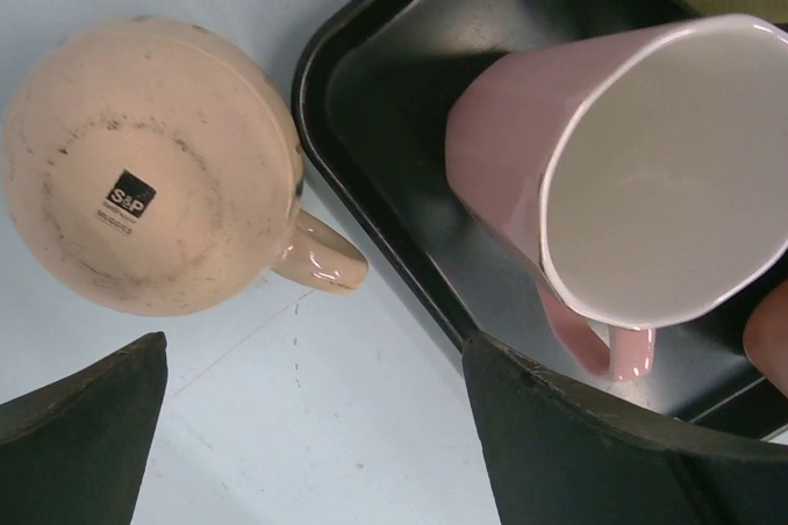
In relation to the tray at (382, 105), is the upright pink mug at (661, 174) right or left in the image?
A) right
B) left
A

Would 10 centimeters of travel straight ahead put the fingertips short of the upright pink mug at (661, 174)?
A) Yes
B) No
B

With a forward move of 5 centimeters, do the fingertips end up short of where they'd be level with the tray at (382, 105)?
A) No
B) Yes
B

